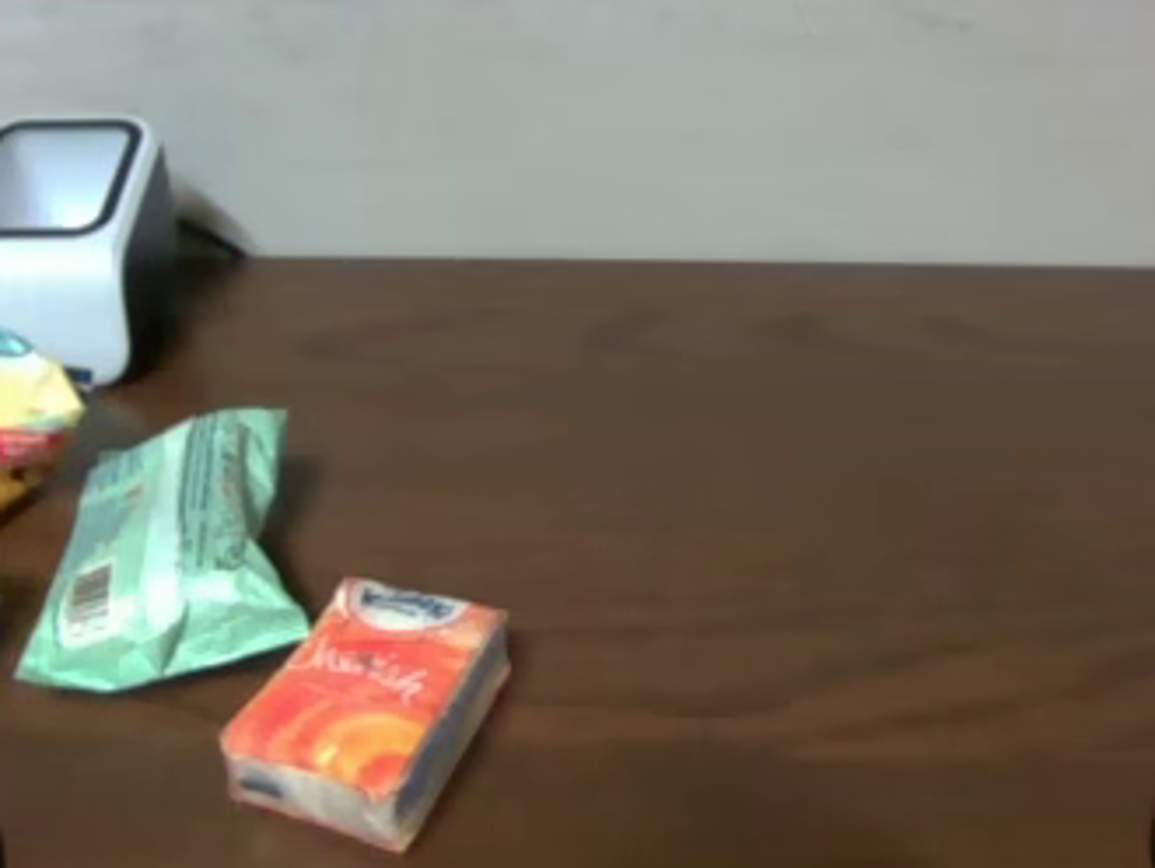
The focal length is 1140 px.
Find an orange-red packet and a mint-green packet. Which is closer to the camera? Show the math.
Orange-red packet: pixel (351, 733), depth ≈ 28.5 cm
Mint-green packet: pixel (166, 600), depth ≈ 32.8 cm
Compare the depths: 28.5 < 32.8
Closer to the camera: orange-red packet
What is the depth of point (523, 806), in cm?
29.9
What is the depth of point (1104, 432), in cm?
45.4
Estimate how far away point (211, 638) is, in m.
0.329
